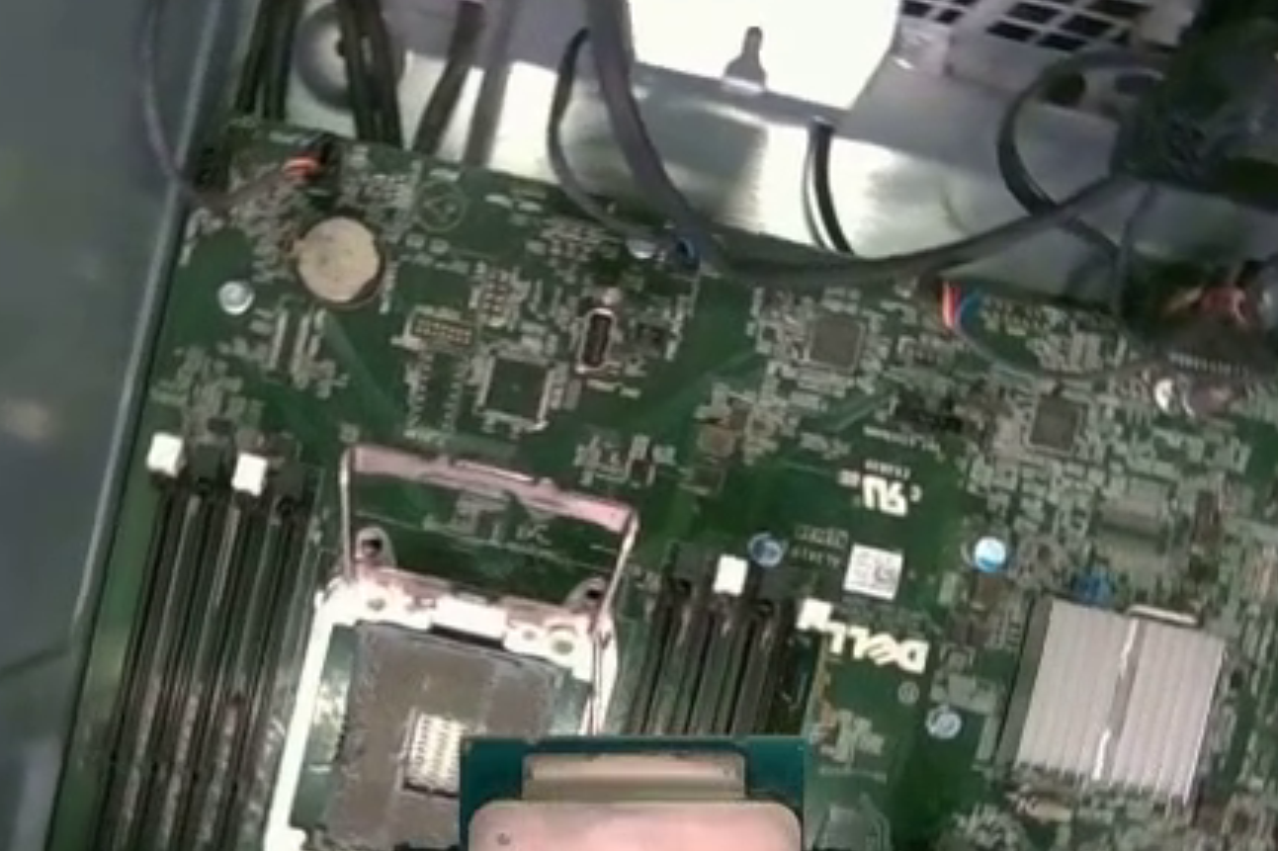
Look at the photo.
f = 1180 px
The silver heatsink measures 4.6 centimetres across.
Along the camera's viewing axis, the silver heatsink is 28.4 centimetres out.
